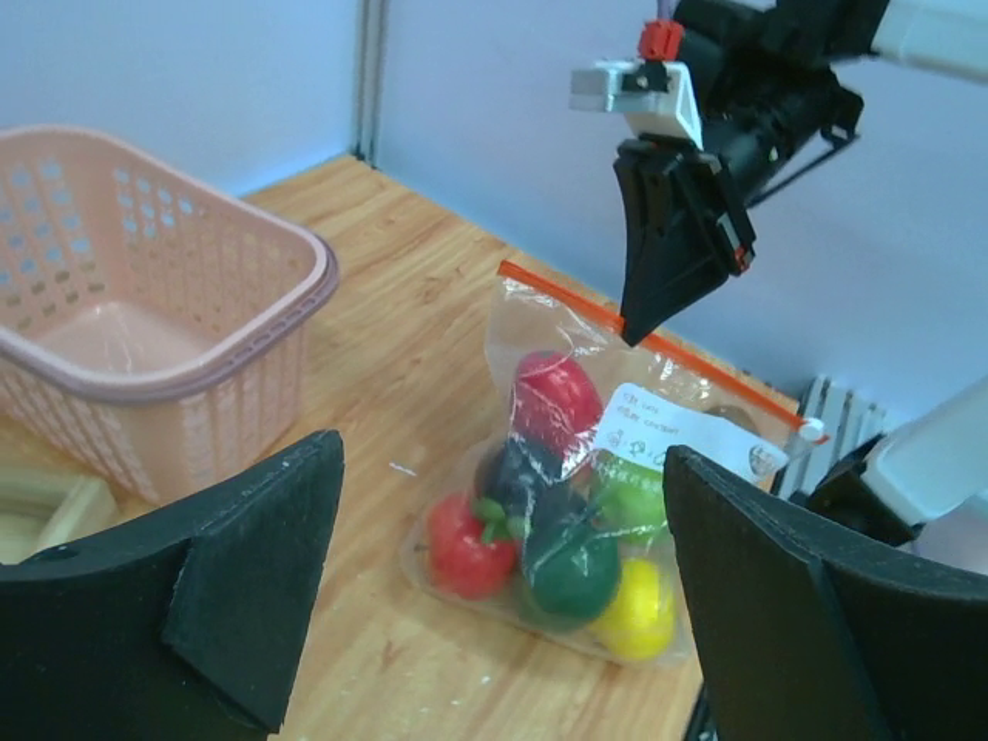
**Question:** vector from the fingertips to the orange zip strip, camera axes (x right, y down, z forward), in m?
**Answer:** (0.056, -0.065, 0.268)

**Question:** Along the camera's axes (x right, y down, z forward), how many m is the white handwritten label from the gripper's fingertips in x, in y, and in z? Make each value positive if it lies on that axis's positive side of the fingertips.
**Answer:** (0.096, 0.016, 0.273)

